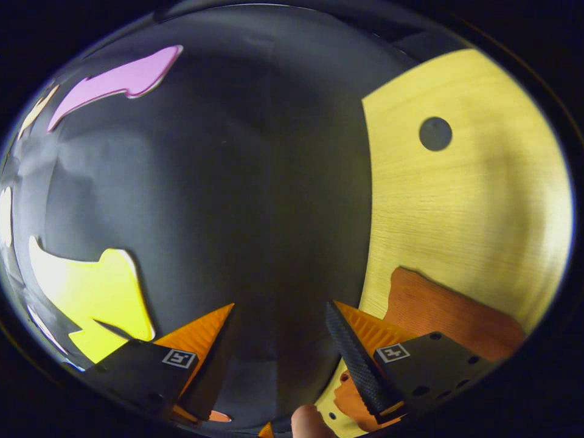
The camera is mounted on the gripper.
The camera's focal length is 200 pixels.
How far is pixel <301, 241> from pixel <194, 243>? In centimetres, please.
16.7 cm
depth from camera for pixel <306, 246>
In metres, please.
0.323 m
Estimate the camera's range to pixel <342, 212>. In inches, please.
13.8 in
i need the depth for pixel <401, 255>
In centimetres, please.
29.6 cm
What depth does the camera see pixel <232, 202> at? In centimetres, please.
25.9 cm
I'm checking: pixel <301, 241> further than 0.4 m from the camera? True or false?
False
